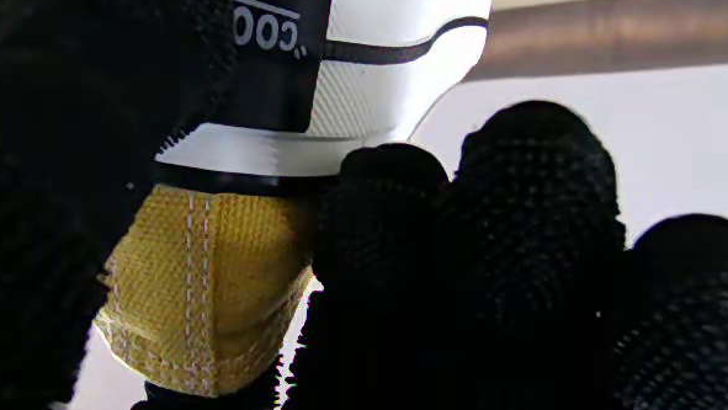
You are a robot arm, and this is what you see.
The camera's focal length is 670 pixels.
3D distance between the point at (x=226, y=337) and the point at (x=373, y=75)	5.6 cm
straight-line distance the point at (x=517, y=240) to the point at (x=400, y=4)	5.7 cm
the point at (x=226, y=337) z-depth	12.3 cm
